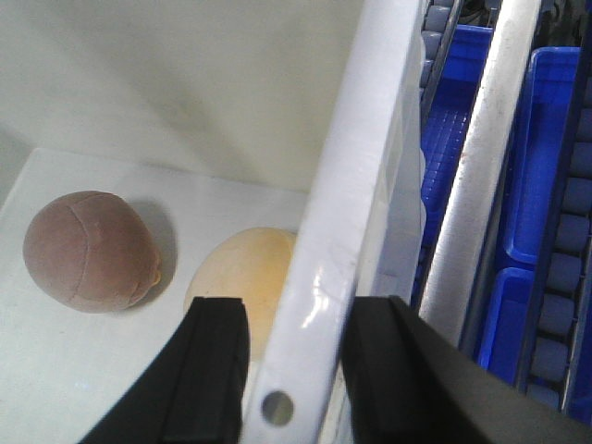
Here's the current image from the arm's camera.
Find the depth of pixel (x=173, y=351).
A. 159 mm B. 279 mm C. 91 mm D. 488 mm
C
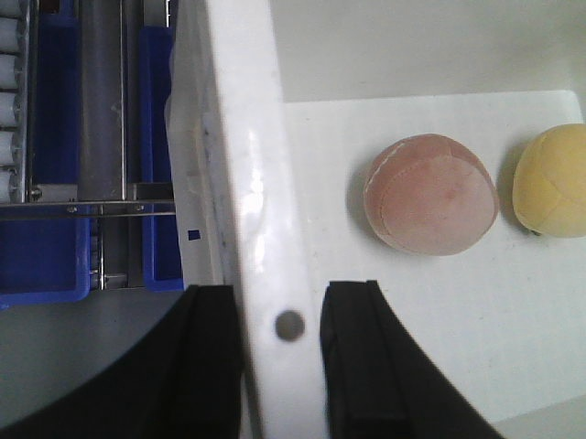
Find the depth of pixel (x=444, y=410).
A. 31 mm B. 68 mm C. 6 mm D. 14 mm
B
